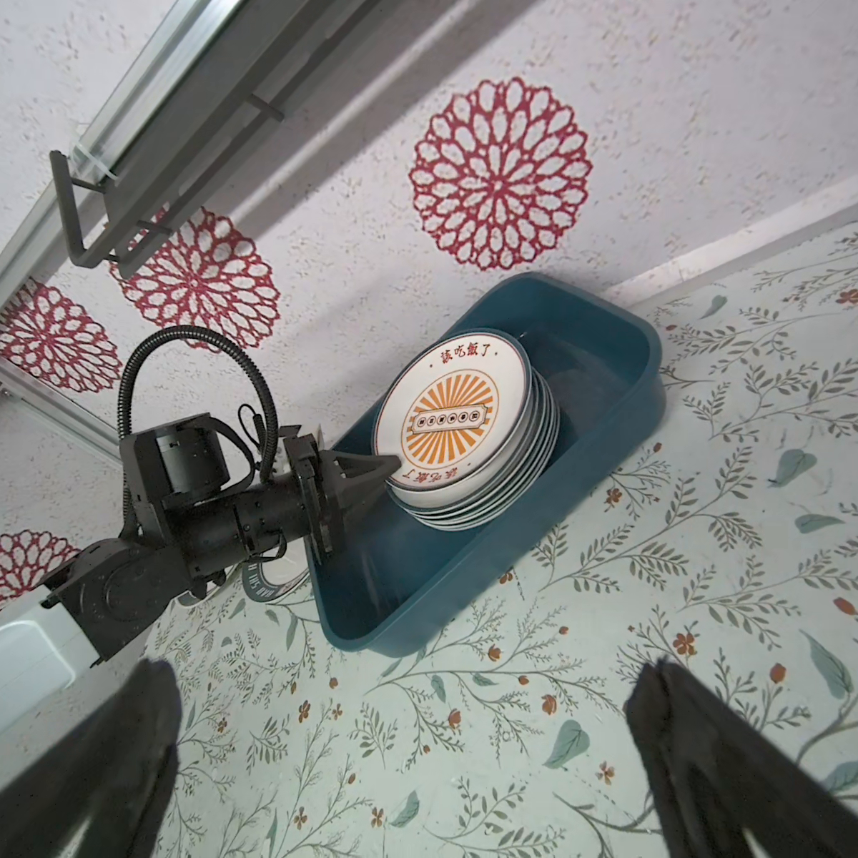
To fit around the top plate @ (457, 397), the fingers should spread 15.5 centimetres.
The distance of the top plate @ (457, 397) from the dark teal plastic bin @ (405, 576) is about 17.4 centimetres.
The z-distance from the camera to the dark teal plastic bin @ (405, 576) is 47.1 centimetres.
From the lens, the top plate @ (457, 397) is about 48.6 centimetres away.
